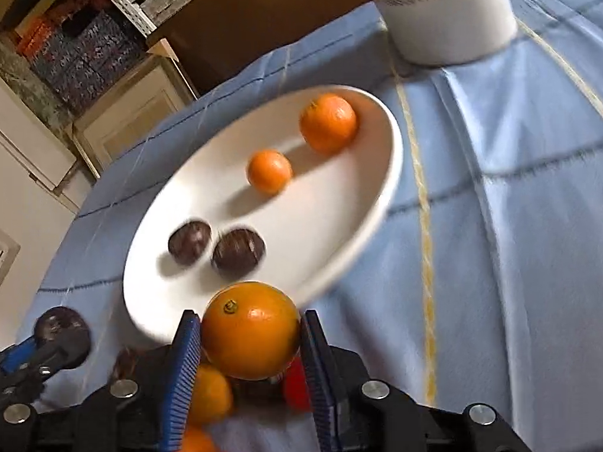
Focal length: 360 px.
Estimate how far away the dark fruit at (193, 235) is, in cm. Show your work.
Real size ≈ 4.2 cm
Endpoints: (174, 260), (205, 221)
Size in pixels = √((205 − 174)² + (260 − 221)²) = 50 px
Depth = focal length × real size / size in pixels = 360 × 4.2 / 50 = 30.2 cm
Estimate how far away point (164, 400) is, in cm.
7.4
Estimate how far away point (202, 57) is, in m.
1.138
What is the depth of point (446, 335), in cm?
15.5
